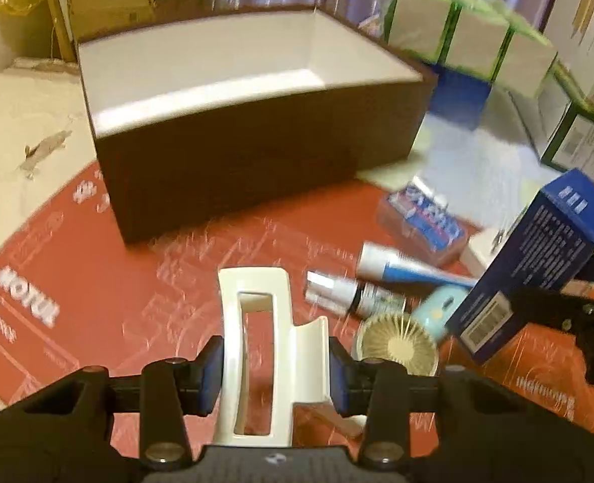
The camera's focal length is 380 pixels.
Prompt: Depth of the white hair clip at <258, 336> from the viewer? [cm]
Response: I'd estimate 27.4 cm.

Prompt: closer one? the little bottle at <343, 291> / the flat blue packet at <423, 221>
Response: I'd say the little bottle.

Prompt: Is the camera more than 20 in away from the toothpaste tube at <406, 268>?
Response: Nope

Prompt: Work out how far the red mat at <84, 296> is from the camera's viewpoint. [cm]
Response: About 27.1 cm.

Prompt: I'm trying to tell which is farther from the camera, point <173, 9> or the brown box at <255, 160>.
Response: Point <173, 9> is more distant.

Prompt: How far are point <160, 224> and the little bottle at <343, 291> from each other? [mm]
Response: Estimated: 167 mm.

